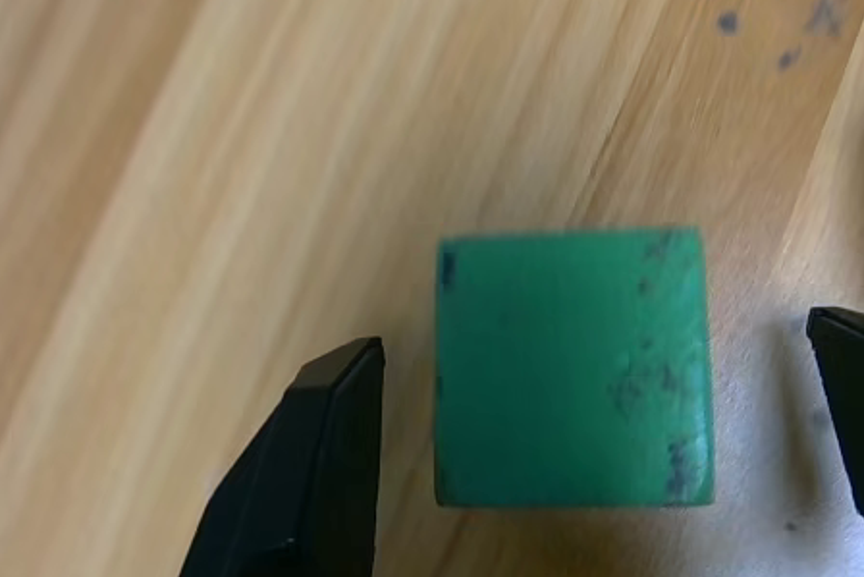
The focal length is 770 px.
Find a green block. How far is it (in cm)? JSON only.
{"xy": [571, 334], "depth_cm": 10.2}
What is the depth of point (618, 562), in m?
0.141
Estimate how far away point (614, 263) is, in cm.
10.3
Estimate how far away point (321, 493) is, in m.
0.087
